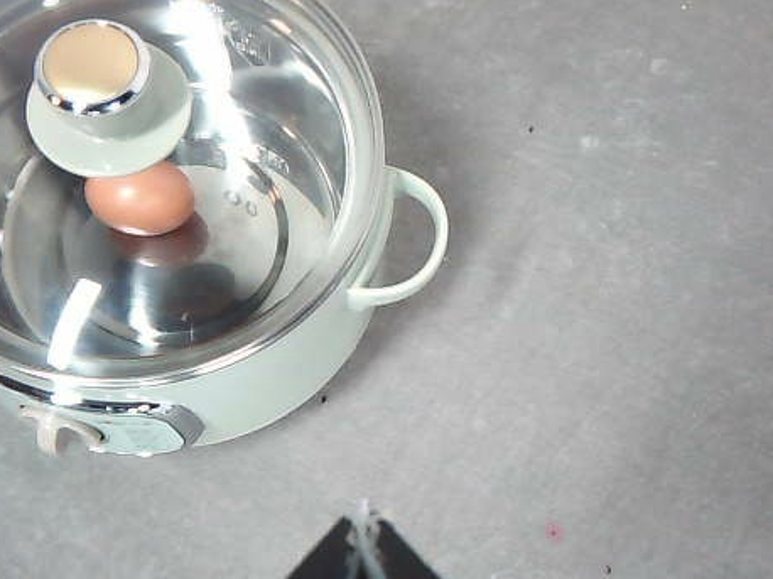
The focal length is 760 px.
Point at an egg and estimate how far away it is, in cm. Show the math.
Location: (140, 201)
Edge pixels: (94, 214), (193, 190)
Size in pixels = √((193 − 94)² + (214 − 190)²) = 102 px
Actual size ≈ 5.3 cm
Distance = focal length × actual size ÷ size in pixels = 760 × 5.3 ÷ 102 = 39.5 cm
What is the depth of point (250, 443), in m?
0.456
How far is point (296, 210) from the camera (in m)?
0.458
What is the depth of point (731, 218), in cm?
50.8
